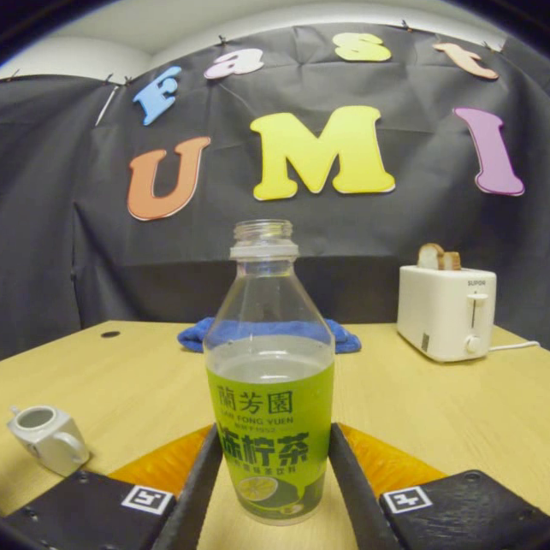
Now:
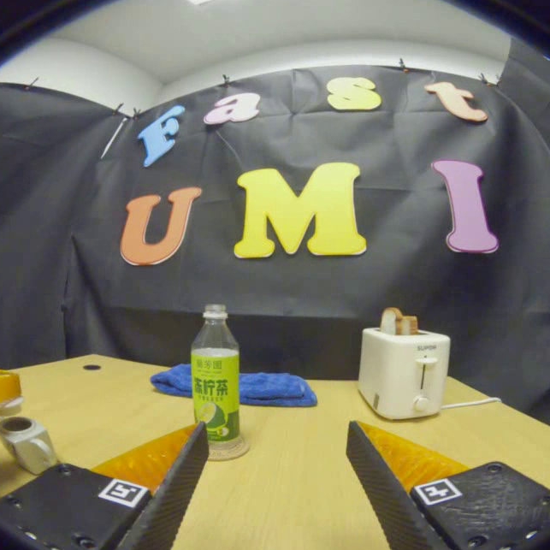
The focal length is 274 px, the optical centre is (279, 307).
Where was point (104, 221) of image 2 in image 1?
[107, 182]
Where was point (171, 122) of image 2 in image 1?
[168, 82]
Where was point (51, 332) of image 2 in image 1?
[63, 304]
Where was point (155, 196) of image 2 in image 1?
[160, 151]
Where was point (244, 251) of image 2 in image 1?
[264, 193]
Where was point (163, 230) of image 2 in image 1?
[173, 182]
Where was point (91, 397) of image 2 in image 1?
[115, 367]
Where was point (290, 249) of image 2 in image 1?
[314, 188]
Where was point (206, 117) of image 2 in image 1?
[206, 73]
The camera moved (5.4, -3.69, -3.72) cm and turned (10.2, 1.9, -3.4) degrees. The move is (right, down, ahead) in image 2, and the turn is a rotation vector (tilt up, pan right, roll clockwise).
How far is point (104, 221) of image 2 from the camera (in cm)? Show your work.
In image 1: (107, 182)
Lens distortion: too large to triangulate
Estimated depth: about 94.8 cm
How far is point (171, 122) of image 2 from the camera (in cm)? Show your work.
In image 1: (168, 82)
Lens distortion: too large to triangulate
Estimated depth: about 95.5 cm
